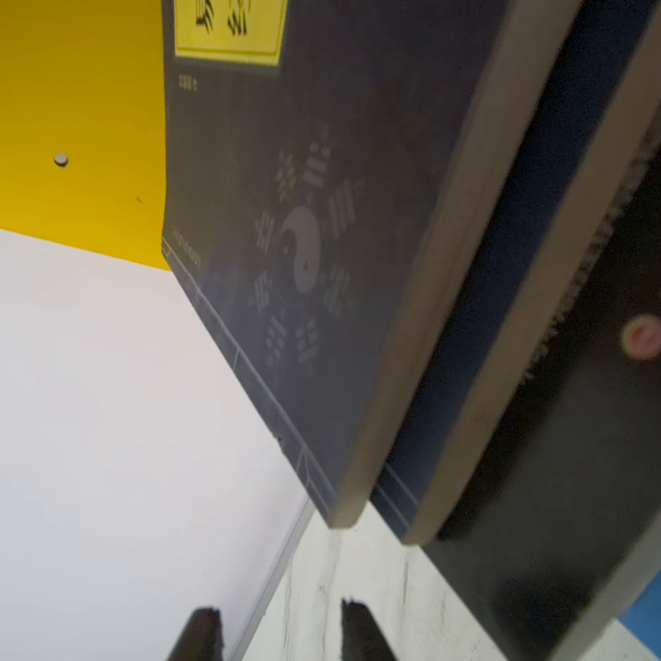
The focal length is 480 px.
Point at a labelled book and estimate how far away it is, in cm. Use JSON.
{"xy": [617, 64], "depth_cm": 7.0}
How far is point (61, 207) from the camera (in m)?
0.231
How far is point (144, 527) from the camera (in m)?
0.441
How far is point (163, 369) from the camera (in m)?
0.369
